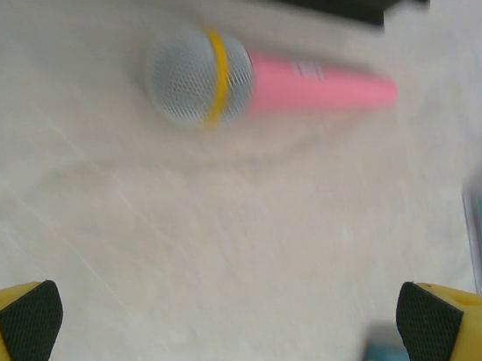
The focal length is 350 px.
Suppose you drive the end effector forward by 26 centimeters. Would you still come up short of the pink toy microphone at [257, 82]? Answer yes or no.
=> no
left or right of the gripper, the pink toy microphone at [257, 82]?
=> right
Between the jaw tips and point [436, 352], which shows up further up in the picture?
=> the jaw tips
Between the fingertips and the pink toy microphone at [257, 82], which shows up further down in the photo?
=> the fingertips
